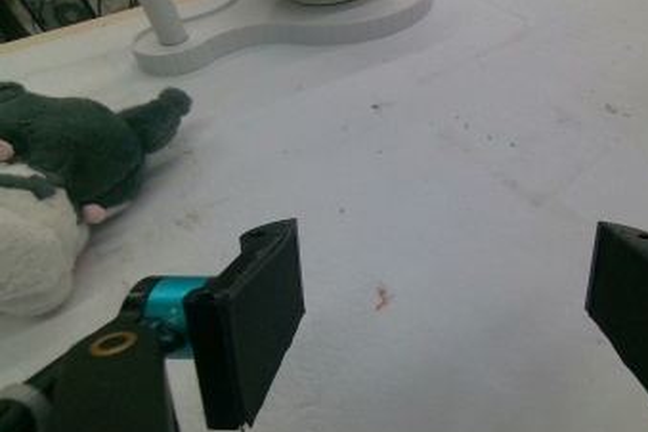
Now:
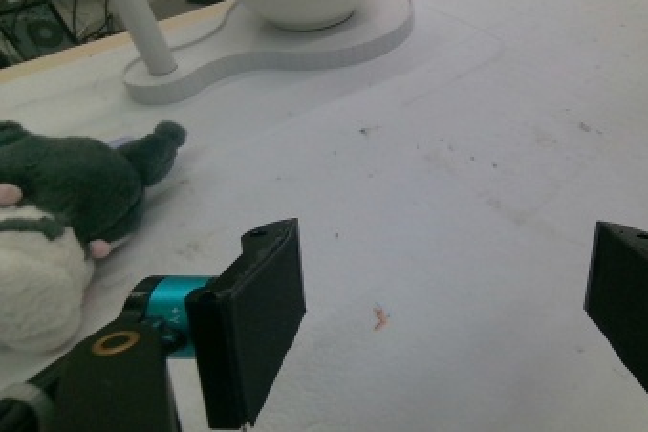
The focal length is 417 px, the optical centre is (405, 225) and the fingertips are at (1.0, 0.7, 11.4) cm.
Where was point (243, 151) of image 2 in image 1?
[250, 123]
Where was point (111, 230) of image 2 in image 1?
[107, 195]
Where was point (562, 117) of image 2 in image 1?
[587, 98]
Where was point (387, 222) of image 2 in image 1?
[395, 199]
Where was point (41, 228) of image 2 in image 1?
[30, 186]
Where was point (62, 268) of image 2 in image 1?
[50, 229]
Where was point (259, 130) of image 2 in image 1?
[267, 103]
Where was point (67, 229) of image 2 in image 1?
[59, 190]
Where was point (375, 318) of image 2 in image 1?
[378, 297]
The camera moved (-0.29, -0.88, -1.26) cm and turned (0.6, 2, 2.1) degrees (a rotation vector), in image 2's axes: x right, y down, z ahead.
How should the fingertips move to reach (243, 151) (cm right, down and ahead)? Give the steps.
Same point in image 1: (250, 123)
Lens distortion: small
With the camera's turn undone = (250, 123) rotated by (-0.6, -2, -2.1) degrees = (230, 132)
Parallax in y = 132 - 151 = -19 px
Pixels from centre = 132 - 225 = -93 px
Depth = (focal length * move down - pixels from centre * move ahead) / parallax = (417 * (-0.88) - (-93) * (-1.26)) / (-19) = (-366.96 - 117.18) / (-19) = -484.14 / (-19) = 25.5 cm
Right of the camera = (x - centre x) * depth / focal length = (243 - 405) * 25.5 / 417 = -9.9 cm
Down from the camera = (y - centre y) * depth / focal length = (151 - 225) * 25.5 / 417 = -4.5 cm
Offset = (right, down, depth) - fingertips = (-9.9, -4.5, 25.5) - (1.0, 0.7, 11.4) = (-10.9, -5.2, 14.1) cm
Between the fingers? no
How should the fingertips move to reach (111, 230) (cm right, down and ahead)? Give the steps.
Same point in image 1: (107, 195)
Lens distortion: small
With the camera's turn undone = (107, 195) rotated by (-0.6, -2, -2.1) degrees = (84, 210)
Parallax in x = 84 - 111 = -27 px
Pixels from centre = 84 - 405 = -321 px
Depth = (focal length * move right - pixels from centre * move ahead) / parallax = (417 * (-0.29) - (-321) * (-1.26)) / (-27) = (-120.93 - 404.46) / (-27) = -525.39 / (-27) = 19.5 cm
Right of the camera = (x - centre x) * depth / focal length = (111 - 405) * 19.5 / 417 = -13.7 cm
Down from the camera = (y - centre y) * depth / focal length = (230 - 225) * 19.5 / 417 = 0.2 cm
Offset = (right, down, depth) - fingertips = (-13.7, 0.2, 19.5) - (1.0, 0.7, 11.4) = (-14.7, -0.5, 8.1) cm
Between the fingers? no
